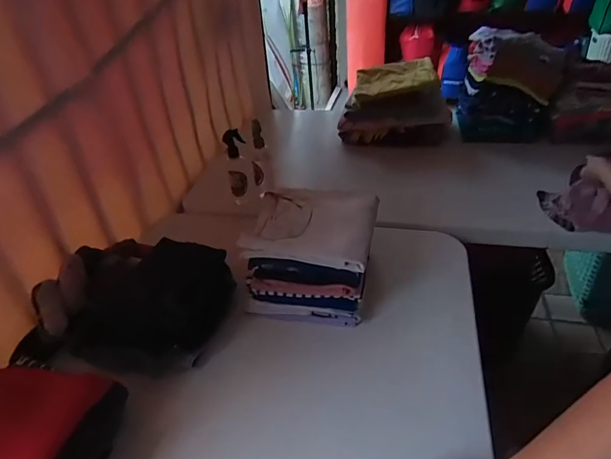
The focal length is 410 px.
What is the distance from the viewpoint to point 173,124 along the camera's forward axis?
1167 millimetres

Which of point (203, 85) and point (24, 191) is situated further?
point (203, 85)

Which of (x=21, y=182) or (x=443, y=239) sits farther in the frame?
(x=443, y=239)

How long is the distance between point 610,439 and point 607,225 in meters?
0.663

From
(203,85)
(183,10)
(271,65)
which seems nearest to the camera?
(183,10)

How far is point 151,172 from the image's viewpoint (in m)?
1.021

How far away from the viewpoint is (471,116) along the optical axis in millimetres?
1238

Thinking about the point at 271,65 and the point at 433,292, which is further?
the point at 271,65

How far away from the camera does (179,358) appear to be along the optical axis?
0.660 metres

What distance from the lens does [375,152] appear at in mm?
1353

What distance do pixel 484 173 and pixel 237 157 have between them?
83.4 centimetres

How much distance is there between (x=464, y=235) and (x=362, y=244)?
1.263ft

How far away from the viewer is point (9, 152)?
0.658 metres

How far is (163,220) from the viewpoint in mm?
1077

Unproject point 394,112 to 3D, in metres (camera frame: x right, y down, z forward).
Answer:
(0.271, -0.354, 1.245)

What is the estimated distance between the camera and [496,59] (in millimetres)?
1150

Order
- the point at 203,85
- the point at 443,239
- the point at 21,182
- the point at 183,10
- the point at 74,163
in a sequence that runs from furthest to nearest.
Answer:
the point at 203,85 > the point at 183,10 > the point at 443,239 > the point at 74,163 > the point at 21,182

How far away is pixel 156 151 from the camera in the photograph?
1034 millimetres

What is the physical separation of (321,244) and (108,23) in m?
0.624

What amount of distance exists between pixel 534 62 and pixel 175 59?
0.970 metres

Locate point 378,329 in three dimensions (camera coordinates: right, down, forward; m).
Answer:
(0.143, 0.195, 0.805)

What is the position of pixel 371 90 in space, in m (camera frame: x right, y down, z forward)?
(0.201, -0.422, 1.251)

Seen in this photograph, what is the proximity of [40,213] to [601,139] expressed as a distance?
150.6 centimetres
